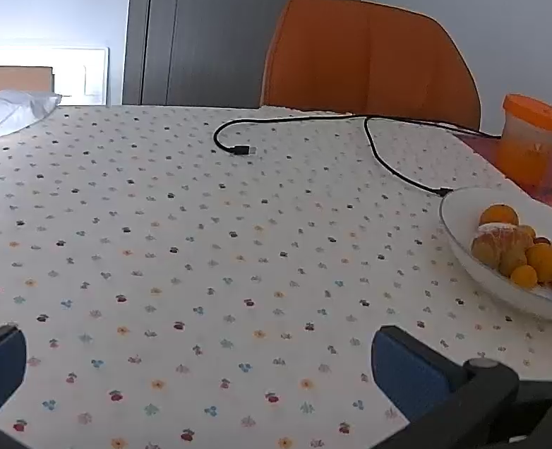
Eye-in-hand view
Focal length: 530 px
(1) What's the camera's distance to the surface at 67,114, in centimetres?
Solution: That's 62.6 cm.
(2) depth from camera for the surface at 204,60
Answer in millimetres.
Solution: Roughly 1892 mm from the viewpoint.
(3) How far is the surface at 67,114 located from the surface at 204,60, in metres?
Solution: Approximately 1.352 m.
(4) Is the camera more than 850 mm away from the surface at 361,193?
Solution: nope
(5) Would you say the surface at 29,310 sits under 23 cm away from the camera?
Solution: nope
